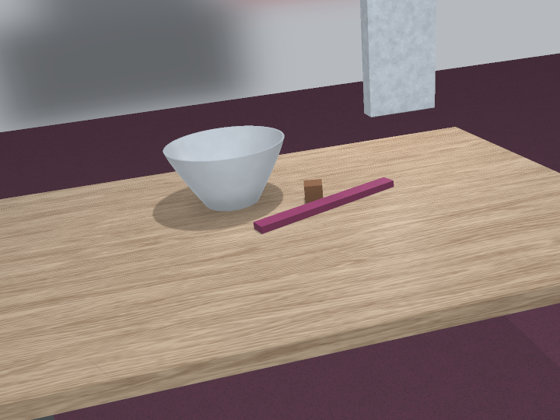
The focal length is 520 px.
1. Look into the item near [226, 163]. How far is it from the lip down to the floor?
110 mm
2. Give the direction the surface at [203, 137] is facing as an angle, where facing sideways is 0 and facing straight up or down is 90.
21 deg
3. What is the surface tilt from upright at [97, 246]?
90 deg
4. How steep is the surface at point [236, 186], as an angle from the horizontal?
62 deg
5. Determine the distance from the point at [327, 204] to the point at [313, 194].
45 mm
